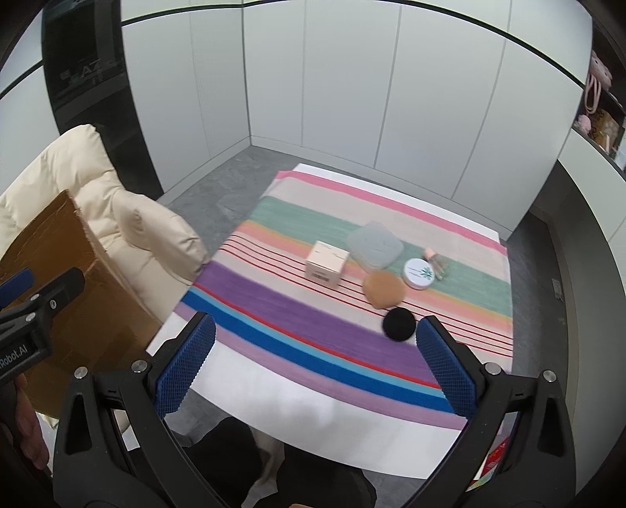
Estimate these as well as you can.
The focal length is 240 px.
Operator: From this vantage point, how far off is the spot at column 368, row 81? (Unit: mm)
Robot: Around 934 mm
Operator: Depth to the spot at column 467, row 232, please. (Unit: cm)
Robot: Around 46.4 cm
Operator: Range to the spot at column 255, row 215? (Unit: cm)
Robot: Around 46.4 cm
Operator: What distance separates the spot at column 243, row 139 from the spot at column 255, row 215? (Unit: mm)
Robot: Around 1291 mm
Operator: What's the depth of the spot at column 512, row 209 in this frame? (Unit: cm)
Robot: Around 95.1 cm
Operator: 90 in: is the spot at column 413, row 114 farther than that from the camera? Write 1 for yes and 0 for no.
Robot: 0
